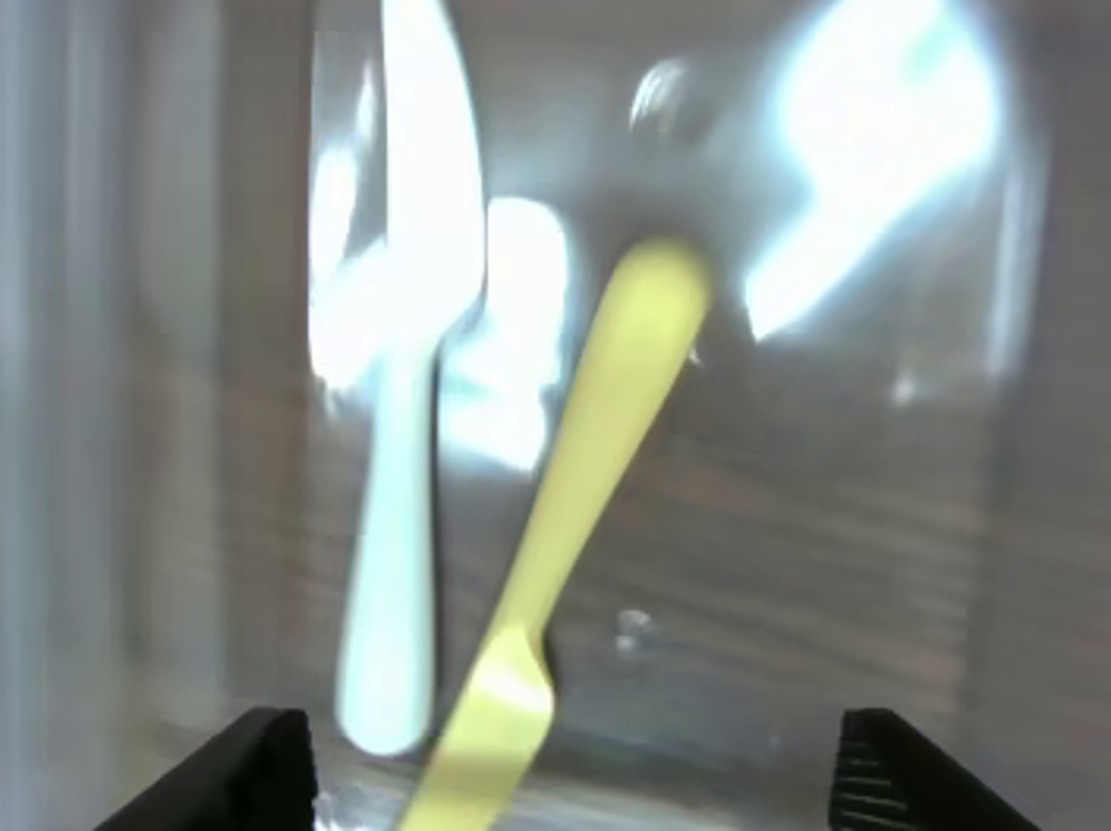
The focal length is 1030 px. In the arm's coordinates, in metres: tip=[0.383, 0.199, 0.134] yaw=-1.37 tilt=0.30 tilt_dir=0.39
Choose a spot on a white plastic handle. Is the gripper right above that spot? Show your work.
White plastic handle: at (391, 590)
Spot straight below the gripper: (592, 471)
Error right in the picture ~ -0.047 m
Error up in the picture ~ -0.029 m
Picture right, in the arm's axes = (cos(yaw), sin(yaw)) = (cos(-1.37), sin(-1.37)) = (0.199, -0.980)
Picture up, in the arm's axes = (-sin(yaw), cos(yaw)) = (0.980, 0.199)
Move = error right * picture right + error up * picture up = -0.047 * (0.199, -0.980) + (-0.029) * (0.980, 0.199) = (-0.038, 0.040) m
Target = tip + move = (0.383, 0.199) + (-0.038, 0.040) = (0.345, 0.239) m
Distance to move = sqrt((-0.038)**2 + 0.040**2) = 0.055 m
Lined up (within 0.02 m)? 0.055 >= 0.02, so no
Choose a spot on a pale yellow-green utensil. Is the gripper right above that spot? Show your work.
Pale yellow-green utensil: at (659, 291)
Spot straight below the gripper: (592, 471)
Error right in the picture ~ 0.013 m
Error up in the picture ~ 0.040 m
Picture right, in the arm's axes = (cos(yaw), sin(yaw)) = (cos(-1.37), sin(-1.37)) = (0.199, -0.980)
Picture up, in the arm's axes = (-sin(yaw), cos(yaw)) = (0.980, 0.199)
Move = error right * picture right + error up * picture up = 0.013 * (0.199, -0.980) + 0.040 * (0.980, 0.199) = (0.042, -0.005) m
Target = tip + move = (0.383, 0.199) + (0.042, -0.005) = (0.425, 0.194) m
Distance to move = sqrt(0.042**2 + (-0.005)**2) = 0.042 m
Lined up (within 0.02 m)? 0.042 >= 0.02, so no
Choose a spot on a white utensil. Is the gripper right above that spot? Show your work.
White utensil: at (432, 140)
Spot straight below the gripper: (592, 471)
Error right in the picture ~ -0.035 m
Error up in the picture ~ 0.072 m
Picture right, in the arm's axes = (cos(yaw), sin(yaw)) = (cos(-1.37), sin(-1.37)) = (0.199, -0.980)
Picture up, in the arm's axes = (-sin(yaw), cos(yaw)) = (0.980, 0.199)
Move = error right * picture right + error up * picture up = -0.035 * (0.199, -0.980) + 0.072 * (0.980, 0.199) = (0.064, 0.049) m
Target = tip + move = (0.383, 0.199) + (0.064, 0.049) = (0.447, 0.248) m
Distance to move = sqrt(0.064**2 + 0.049**2) = 0.081 m
Lined up (within 0.02 m)? 0.081 >= 0.02, so no
